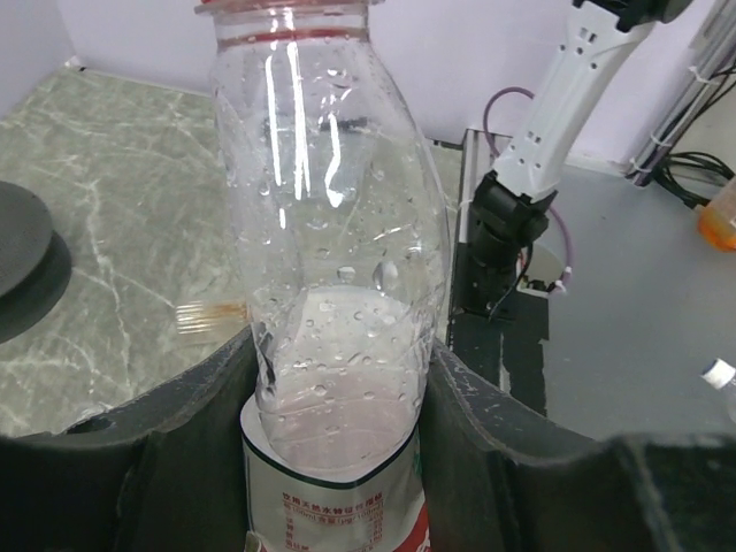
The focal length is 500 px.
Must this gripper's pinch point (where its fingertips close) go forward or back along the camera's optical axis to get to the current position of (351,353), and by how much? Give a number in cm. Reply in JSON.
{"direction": "back", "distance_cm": 6.1}

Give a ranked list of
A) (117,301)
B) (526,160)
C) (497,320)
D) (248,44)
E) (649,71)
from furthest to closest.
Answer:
(649,71) → (497,320) → (117,301) → (526,160) → (248,44)

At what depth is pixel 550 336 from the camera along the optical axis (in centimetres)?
62.0

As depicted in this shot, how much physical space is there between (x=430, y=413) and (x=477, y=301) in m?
0.53

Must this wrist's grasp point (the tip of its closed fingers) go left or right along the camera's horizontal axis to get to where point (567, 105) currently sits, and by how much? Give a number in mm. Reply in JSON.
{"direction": "right", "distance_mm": 196}

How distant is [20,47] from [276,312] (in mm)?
922

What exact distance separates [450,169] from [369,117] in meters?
0.75

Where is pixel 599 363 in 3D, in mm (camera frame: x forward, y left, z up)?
(604, -282, -107)

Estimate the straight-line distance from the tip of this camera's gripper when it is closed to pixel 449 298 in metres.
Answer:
0.51

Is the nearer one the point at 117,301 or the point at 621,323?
the point at 117,301

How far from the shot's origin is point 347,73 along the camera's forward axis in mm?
81

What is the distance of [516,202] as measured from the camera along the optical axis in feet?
1.81

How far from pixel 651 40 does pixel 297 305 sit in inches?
32.48

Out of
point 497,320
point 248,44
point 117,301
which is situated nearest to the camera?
point 248,44

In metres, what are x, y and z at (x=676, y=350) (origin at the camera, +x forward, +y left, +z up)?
(0.633, -0.395, -0.095)

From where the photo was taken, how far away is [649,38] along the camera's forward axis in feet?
2.33

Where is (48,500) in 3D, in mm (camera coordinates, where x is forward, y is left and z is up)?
(47, 31, -22)

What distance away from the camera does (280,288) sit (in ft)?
0.28

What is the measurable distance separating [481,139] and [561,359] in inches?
16.84

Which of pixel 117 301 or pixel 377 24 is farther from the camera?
pixel 377 24

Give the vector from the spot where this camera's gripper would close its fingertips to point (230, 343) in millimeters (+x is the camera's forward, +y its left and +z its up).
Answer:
(-25, 27, 1)

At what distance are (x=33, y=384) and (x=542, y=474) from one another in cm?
58.7

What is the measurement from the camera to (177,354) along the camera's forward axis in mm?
543

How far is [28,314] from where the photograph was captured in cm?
53.6

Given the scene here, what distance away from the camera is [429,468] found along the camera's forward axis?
115mm

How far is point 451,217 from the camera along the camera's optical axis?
0.73 metres

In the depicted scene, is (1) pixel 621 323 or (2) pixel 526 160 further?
(1) pixel 621 323
